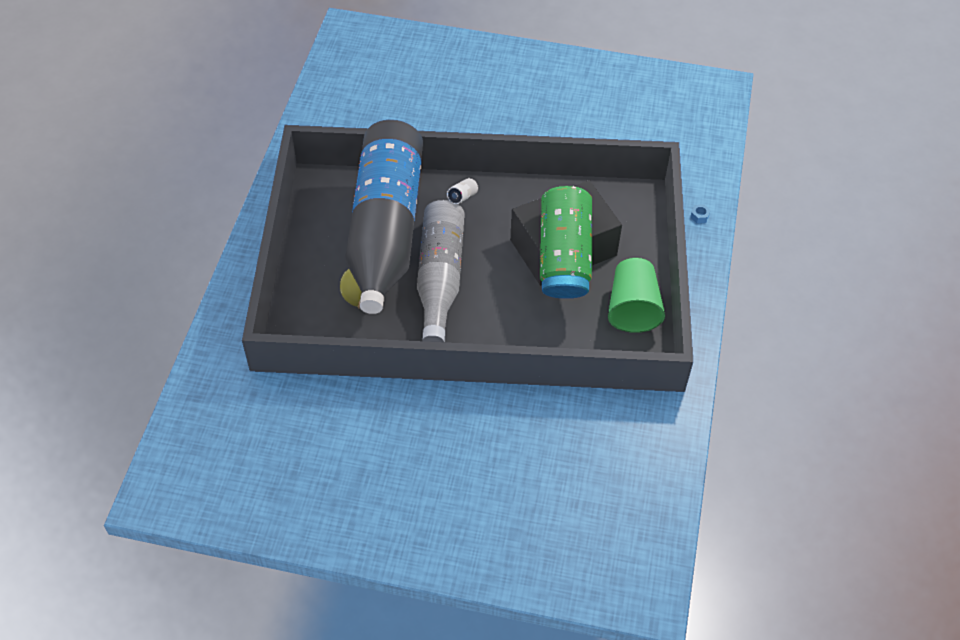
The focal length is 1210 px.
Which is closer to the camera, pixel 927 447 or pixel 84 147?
pixel 927 447

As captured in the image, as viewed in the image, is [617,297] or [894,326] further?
[894,326]

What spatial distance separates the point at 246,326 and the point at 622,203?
609mm

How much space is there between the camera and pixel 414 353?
63.63 inches

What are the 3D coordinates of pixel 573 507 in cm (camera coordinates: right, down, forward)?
(12.0, 24.1, 155.7)

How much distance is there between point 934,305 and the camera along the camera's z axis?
8.347 feet

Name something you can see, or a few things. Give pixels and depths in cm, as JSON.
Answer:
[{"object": "cup", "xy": [635, 297], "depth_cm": 165.5}, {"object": "jar", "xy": [566, 242], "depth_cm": 165.2}]

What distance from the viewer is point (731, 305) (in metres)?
2.537

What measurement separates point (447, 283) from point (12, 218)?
137.7 cm

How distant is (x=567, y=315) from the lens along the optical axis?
1.731m

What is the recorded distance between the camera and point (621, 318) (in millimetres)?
1716

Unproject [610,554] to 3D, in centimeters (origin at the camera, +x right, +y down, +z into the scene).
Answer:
(16.4, 29.4, 152.0)

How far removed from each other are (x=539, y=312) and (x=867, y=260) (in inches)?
45.73

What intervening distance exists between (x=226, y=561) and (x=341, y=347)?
75.2 cm

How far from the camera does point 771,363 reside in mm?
2454

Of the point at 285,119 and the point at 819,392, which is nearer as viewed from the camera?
the point at 285,119

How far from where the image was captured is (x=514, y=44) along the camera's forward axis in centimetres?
206.5

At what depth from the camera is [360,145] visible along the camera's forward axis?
185.5 cm
